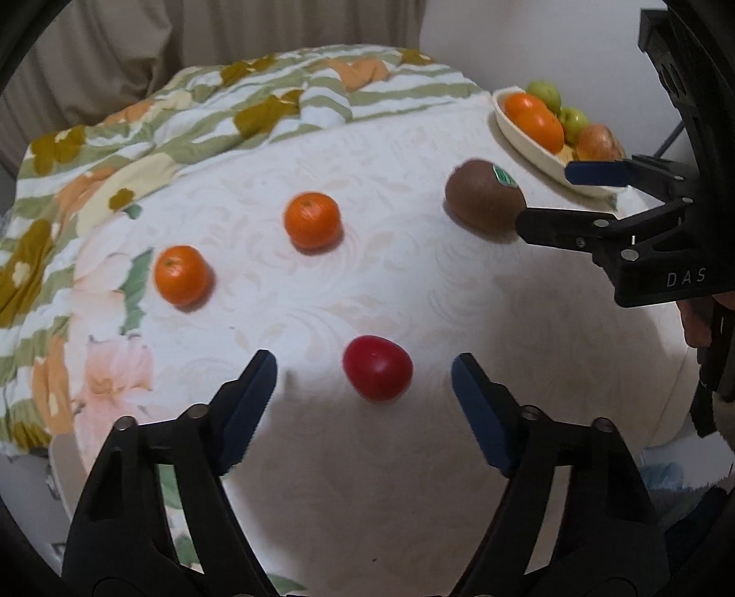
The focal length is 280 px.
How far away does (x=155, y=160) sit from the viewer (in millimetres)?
446

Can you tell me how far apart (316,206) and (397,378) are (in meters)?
0.11

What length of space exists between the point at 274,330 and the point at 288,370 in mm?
25

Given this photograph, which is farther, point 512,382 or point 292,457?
point 512,382

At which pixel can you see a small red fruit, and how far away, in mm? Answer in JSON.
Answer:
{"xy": [377, 374], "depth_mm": 124}

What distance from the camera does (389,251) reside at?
18.4 centimetres

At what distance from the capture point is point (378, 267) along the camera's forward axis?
0.584 ft

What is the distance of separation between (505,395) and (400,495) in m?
0.09

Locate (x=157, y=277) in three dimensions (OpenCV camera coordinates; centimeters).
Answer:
(-12.5, -0.2, 13.6)

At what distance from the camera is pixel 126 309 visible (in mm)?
151

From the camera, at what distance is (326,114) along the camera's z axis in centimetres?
47.5

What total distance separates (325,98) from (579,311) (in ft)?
1.98

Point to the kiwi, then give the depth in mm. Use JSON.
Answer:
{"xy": [485, 199], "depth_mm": 171}

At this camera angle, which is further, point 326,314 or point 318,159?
point 318,159

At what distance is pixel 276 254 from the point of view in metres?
0.18

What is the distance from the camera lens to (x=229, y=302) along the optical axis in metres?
0.16

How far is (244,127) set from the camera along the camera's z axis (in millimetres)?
519

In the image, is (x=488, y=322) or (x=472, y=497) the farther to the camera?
(x=488, y=322)

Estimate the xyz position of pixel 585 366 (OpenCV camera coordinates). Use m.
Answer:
(0.156, 0.061, 0.149)
